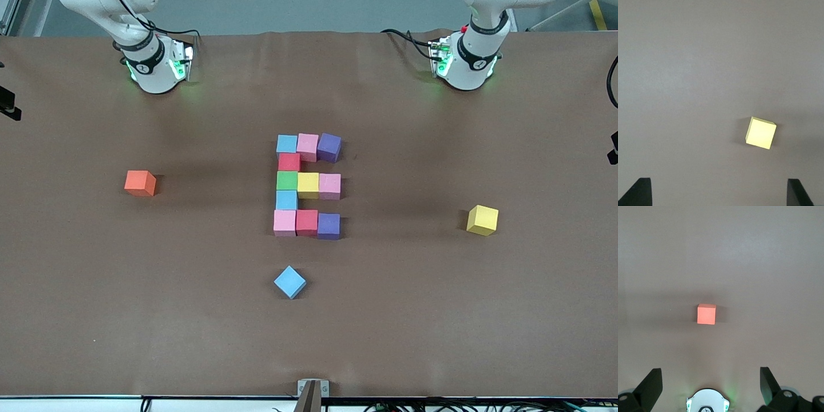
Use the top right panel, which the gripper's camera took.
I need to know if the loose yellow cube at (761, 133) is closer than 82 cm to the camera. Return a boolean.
true

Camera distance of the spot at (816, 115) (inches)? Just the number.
24.1

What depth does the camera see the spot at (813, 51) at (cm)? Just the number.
60.5

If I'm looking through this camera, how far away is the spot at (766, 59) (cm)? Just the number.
61.5

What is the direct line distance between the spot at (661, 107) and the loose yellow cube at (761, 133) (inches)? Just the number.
11.0

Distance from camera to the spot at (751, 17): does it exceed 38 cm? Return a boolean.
true

